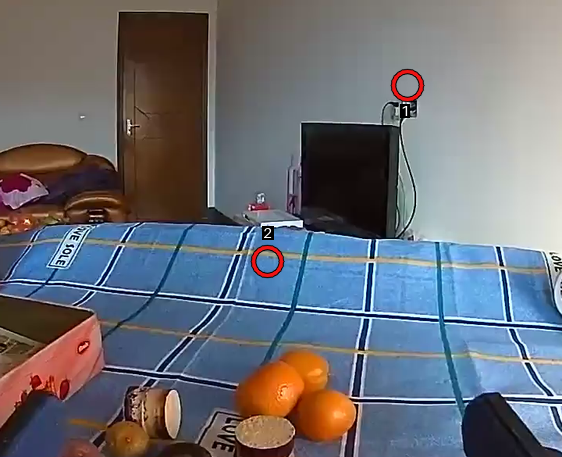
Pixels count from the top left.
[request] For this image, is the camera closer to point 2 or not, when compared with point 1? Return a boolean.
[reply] true
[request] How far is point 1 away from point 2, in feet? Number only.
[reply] 5.0
